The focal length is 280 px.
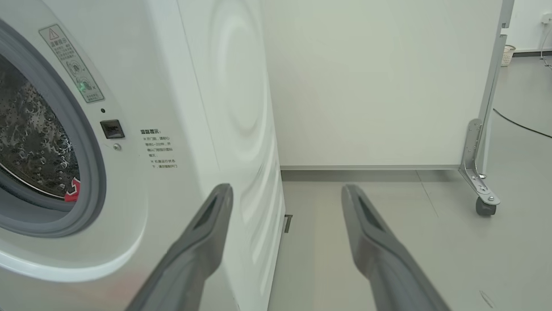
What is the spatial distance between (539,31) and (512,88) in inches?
55.47

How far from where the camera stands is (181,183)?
11.98 inches

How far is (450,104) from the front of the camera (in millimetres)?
808

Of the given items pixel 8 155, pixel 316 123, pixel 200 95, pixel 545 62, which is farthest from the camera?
pixel 545 62

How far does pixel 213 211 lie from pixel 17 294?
0.631 metres

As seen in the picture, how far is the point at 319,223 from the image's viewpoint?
0.817m

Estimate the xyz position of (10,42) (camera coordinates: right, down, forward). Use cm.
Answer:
(-27.2, -11.6, 28.3)

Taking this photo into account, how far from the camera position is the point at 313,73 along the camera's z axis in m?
0.833

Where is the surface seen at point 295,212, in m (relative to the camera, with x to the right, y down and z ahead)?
(0.061, 0.182, 0.879)

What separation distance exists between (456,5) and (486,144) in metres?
0.410

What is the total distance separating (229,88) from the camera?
415mm

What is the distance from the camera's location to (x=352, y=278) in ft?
2.047

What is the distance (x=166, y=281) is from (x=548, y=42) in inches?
146.89

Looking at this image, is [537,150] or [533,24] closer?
[537,150]

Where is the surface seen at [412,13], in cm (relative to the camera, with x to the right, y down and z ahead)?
(34.2, -35.6, 73.2)

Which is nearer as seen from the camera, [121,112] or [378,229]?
[378,229]

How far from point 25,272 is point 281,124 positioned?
720 mm

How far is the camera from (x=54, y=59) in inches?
11.24

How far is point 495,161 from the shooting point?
101.3 centimetres

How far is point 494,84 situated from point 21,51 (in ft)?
3.249

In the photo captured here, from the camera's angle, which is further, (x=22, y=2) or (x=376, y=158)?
(x=376, y=158)

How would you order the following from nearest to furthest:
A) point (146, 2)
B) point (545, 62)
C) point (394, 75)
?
point (146, 2)
point (394, 75)
point (545, 62)

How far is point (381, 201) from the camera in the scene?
87.2 centimetres
